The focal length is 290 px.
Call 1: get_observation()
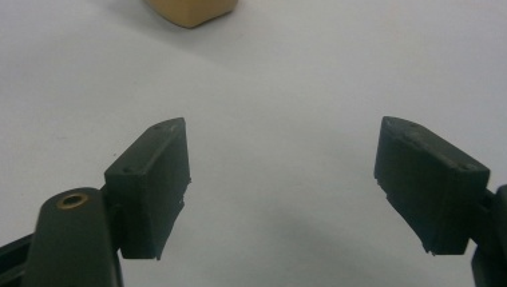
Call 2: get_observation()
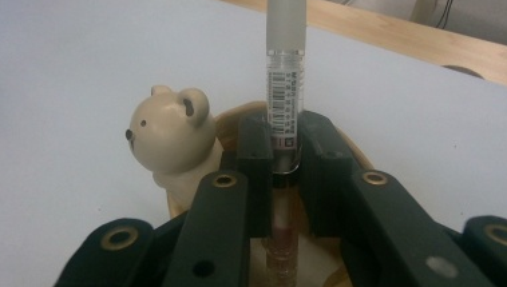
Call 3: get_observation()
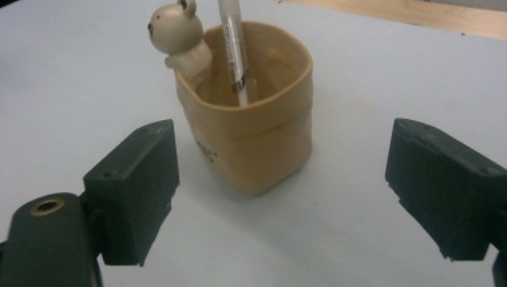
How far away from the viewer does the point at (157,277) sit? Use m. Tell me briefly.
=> Roughly 0.158 m.
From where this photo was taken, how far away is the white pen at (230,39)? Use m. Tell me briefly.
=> 0.161 m, roughly.
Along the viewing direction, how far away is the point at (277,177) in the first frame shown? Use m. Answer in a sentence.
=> I'd estimate 0.148 m.
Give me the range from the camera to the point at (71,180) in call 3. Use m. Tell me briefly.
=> Maybe 0.210 m.
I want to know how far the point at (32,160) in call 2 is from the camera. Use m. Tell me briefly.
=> Depth: 0.209 m.
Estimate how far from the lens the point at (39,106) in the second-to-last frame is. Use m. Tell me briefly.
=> About 0.248 m from the camera.
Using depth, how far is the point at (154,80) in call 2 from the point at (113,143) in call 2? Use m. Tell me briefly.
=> Straight line: 0.073 m.
